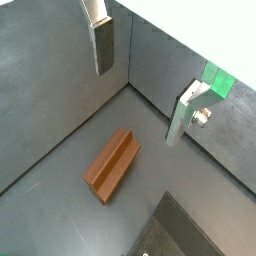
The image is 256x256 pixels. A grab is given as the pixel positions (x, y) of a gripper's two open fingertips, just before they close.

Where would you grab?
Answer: [[105, 157], [134, 180]]

